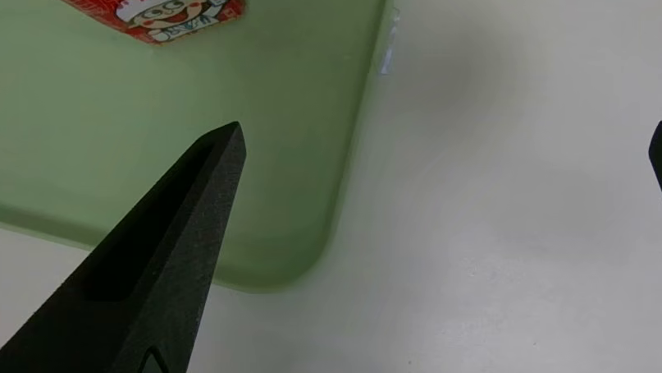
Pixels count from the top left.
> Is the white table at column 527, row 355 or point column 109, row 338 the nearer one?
Point column 109, row 338.
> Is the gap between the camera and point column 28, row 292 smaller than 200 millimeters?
No.
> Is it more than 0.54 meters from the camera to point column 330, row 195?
No.
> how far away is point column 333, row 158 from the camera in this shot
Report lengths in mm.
Approx. 246 millimeters.
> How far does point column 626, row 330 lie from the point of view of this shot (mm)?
Approx. 233 millimeters.
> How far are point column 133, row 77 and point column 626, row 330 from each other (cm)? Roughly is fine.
Approx. 26 centimeters.
